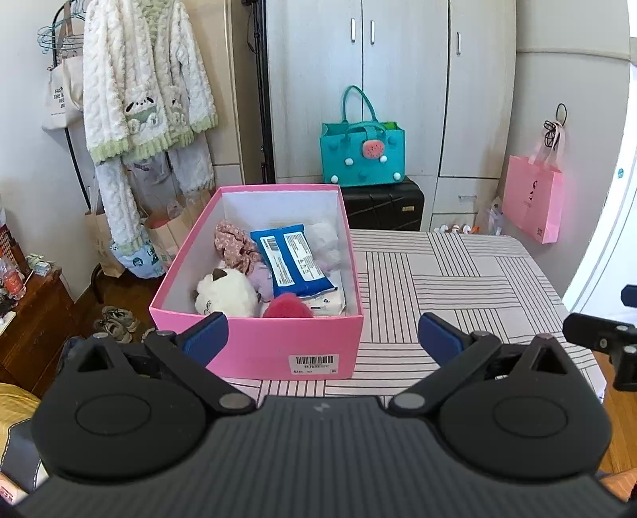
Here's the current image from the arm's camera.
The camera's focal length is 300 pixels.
Tell me how far it is between pixel x=329, y=11 and pixel x=485, y=180. Answer in mm. Use a full sentence.
Pixel x=329, y=11 and pixel x=485, y=180 are 998 millimetres apart.

What is the depth value of pixel x=353, y=159, in mm? Use a full sentence.
Relative to the camera, pixel x=353, y=159 sits at a depth of 979 millimetres.

Which object lies further away from the lens, pixel x=485, y=180 or pixel x=424, y=104? Use a full sentence.
Of pixel x=485, y=180 and pixel x=424, y=104, the more distant from the viewpoint is pixel x=485, y=180.

pixel x=463, y=285 vs pixel x=329, y=11, which is further away
Use a full sentence.
Ranking pixel x=463, y=285 and pixel x=329, y=11 by depth, the farther comes out as pixel x=329, y=11.

What's the range from the camera to pixel x=507, y=310, in mm? Use a full sentence.
Along the camera's viewing axis, pixel x=507, y=310 is 382 millimetres out.

For this image, determine the depth of pixel x=131, y=299. Answer in mm. Use a full sentence.
Judging by eye, pixel x=131, y=299 is 1274 millimetres from the camera.

